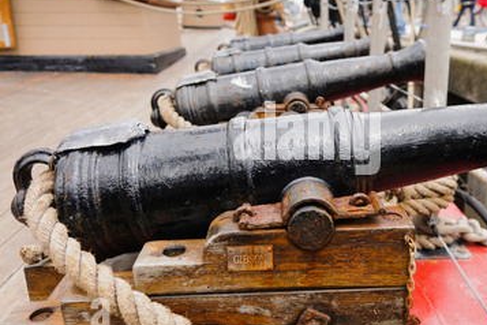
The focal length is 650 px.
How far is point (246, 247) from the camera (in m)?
1.131
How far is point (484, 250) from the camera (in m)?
1.708
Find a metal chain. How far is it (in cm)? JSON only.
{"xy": [409, 295], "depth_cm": 116.9}
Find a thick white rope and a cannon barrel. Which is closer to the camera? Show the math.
Thick white rope: at (102, 275), depth ≈ 111.3 cm
Cannon barrel: at (285, 81), depth ≈ 201.1 cm
Compare the depths: 111.3 < 201.1
Answer: thick white rope
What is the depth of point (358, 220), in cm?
115.3
